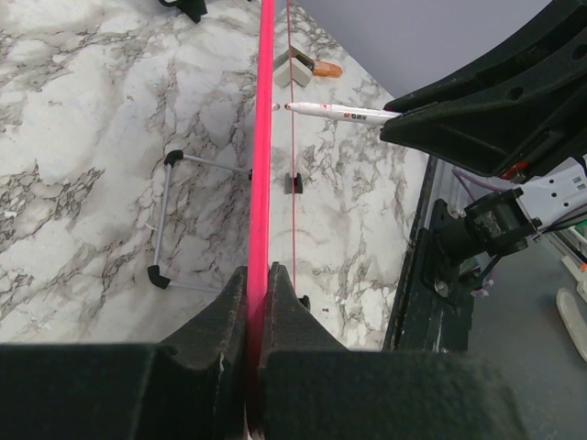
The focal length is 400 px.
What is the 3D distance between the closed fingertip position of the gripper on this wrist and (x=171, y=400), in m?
0.111

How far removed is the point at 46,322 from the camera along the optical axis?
0.300m

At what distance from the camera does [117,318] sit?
33.2cm

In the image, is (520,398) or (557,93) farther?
(520,398)

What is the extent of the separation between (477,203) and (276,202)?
0.981 feet

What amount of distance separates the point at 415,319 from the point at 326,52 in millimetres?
491

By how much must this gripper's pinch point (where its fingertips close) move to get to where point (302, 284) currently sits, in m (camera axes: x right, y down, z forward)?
(0.022, 0.055, 0.313)

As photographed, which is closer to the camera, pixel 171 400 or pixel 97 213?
pixel 171 400

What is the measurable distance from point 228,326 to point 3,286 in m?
0.296

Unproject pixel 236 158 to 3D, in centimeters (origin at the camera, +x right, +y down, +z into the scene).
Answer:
(-7.1, -7.6, 49.0)

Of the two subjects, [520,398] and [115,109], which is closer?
[115,109]

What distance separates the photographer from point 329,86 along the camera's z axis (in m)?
0.687

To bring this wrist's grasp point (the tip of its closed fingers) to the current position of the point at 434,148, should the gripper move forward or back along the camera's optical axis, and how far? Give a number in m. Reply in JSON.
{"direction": "forward", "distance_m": 0.123}

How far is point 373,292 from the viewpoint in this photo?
0.527m

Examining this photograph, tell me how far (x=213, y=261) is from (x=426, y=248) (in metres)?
0.359

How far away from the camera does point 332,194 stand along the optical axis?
0.563 m

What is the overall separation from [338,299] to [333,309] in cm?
1.7

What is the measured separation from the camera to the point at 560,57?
20.6 centimetres

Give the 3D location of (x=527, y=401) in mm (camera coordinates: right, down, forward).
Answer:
(361, 281, 615)

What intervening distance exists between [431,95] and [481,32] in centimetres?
57.2

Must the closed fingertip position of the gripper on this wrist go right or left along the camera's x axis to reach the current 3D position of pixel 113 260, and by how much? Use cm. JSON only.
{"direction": "left", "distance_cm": 15.0}

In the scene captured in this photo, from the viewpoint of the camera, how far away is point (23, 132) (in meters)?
0.353

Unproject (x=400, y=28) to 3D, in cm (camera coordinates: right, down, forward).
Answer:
(20.0, -35.9, 75.2)

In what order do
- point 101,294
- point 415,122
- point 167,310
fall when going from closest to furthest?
point 415,122
point 101,294
point 167,310

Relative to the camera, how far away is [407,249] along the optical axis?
24.18 inches

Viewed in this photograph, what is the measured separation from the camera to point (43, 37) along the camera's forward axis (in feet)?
1.335

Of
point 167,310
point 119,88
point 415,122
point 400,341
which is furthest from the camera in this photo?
point 400,341
